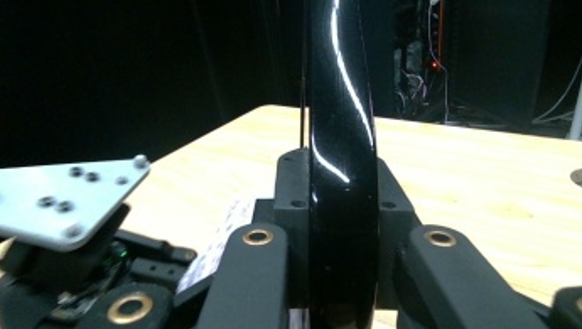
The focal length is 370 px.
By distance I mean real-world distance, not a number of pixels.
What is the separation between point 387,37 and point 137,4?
957mm

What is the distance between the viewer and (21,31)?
90.6 cm

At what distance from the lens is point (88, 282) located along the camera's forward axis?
172 millimetres

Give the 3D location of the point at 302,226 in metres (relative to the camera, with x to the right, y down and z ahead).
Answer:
(0.003, 0.013, 0.079)

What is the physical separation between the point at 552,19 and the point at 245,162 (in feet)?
4.640

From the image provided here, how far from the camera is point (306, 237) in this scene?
0.079 metres

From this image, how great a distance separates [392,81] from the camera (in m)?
1.585

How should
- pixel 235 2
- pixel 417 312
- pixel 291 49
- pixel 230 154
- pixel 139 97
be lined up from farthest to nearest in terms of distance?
1. pixel 291 49
2. pixel 235 2
3. pixel 139 97
4. pixel 230 154
5. pixel 417 312

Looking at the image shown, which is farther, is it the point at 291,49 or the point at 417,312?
the point at 291,49

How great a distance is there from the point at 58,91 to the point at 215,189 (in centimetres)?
76.9

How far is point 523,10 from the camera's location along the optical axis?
1.315m

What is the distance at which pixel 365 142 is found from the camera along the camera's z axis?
0.077m

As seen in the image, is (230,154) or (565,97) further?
(565,97)

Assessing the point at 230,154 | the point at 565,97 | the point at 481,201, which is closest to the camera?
the point at 481,201

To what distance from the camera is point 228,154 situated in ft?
1.864

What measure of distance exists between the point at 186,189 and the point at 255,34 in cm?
104.4

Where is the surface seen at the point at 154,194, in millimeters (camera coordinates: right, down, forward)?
(-183, 41, 494)

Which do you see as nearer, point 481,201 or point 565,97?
point 481,201

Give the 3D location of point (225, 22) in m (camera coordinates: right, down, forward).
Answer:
(-0.234, -0.506, 1.316)

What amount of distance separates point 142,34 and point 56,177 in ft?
3.646

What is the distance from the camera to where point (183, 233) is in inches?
15.89

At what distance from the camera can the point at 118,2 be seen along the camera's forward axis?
1.056 metres

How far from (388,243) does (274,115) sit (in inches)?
24.24
